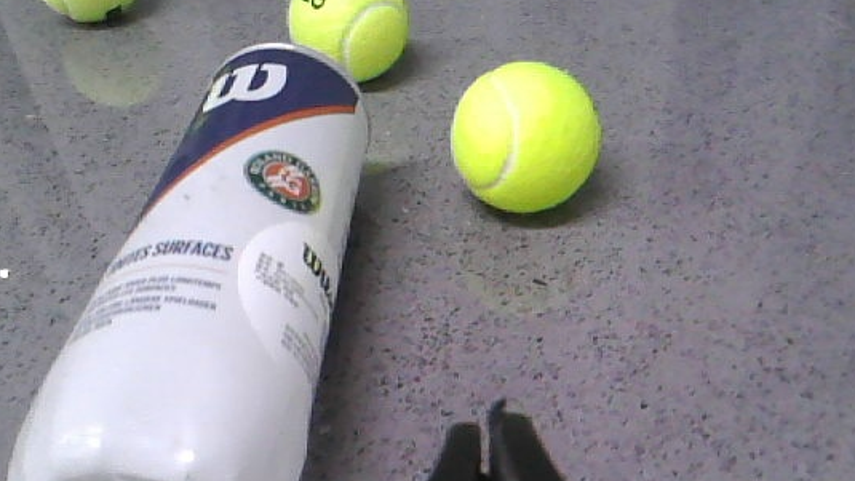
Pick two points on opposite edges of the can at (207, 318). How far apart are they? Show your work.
Actual size ≈ 7.0 cm
Edge pixels: (106, 271), (319, 370)
Size in the image = √((319 - 106)² + (370 - 271)²) = 235 px
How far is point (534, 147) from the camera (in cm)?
32.7
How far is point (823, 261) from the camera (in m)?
0.338
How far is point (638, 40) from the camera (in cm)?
51.2
